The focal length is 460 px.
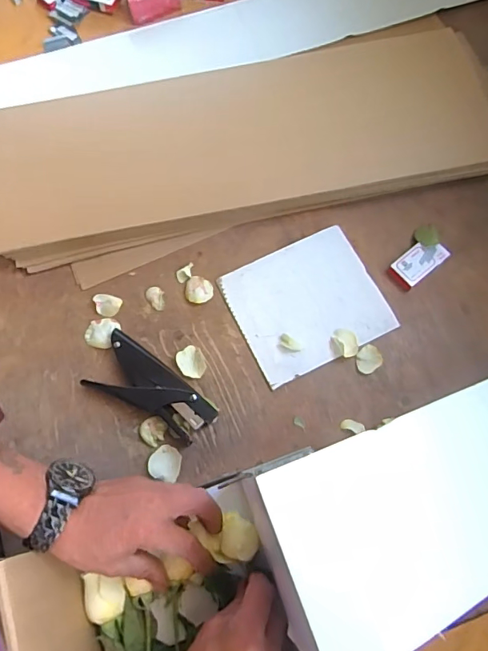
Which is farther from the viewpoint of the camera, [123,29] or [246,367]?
[123,29]

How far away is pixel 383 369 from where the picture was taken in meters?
0.535

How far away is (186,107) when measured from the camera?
590 millimetres

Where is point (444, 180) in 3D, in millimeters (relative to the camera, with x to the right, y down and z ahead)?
(261, -189, 597)

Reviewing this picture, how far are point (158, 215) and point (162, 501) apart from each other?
32.0cm

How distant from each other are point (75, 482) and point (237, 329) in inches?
9.82

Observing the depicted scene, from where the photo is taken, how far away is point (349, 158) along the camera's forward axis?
1.868ft

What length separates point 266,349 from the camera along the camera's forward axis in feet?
1.787

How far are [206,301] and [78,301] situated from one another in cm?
15.8

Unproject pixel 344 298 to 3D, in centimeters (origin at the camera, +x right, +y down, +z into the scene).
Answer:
(12.3, -3.3, 56.2)

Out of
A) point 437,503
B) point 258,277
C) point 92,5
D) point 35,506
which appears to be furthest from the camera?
point 92,5

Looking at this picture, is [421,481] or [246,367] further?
[246,367]

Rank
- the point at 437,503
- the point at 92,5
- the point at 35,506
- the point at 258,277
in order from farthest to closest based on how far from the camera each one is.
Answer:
the point at 92,5 → the point at 258,277 → the point at 35,506 → the point at 437,503

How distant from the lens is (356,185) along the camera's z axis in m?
0.564

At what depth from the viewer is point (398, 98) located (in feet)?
1.960

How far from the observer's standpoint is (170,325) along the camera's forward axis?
55.8cm

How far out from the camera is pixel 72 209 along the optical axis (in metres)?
0.548

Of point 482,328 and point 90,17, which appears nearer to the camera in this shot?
point 482,328

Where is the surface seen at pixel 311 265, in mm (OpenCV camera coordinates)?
(85, -75, 576)

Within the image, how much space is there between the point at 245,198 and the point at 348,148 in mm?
147

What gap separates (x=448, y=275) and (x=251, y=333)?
0.261 m

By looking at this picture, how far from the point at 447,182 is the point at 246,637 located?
0.583 metres

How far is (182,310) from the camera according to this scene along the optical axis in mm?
565
